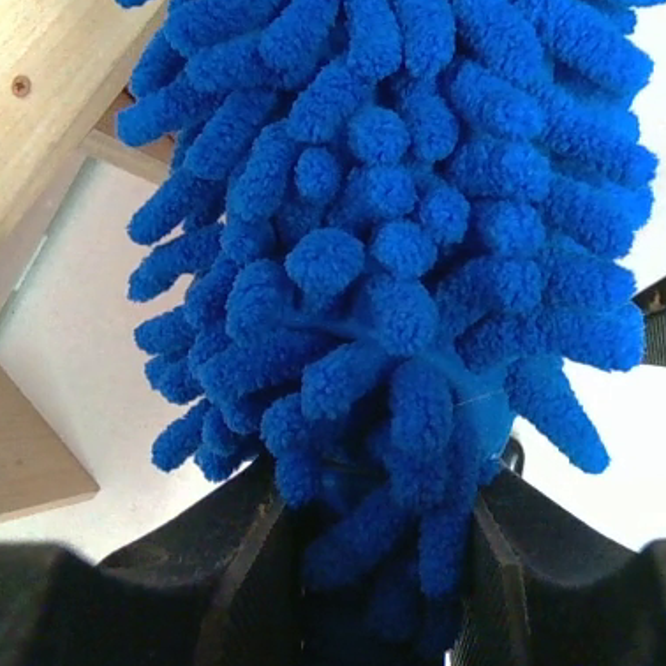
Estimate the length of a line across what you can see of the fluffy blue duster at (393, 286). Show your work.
Physical span ≈ 9.0 cm
Endpoints: (131, 286), (631, 286)
Span in pixels = 631 - 131 = 500 px
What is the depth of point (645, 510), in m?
0.43
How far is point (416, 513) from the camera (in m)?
0.10
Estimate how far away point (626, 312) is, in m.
0.11
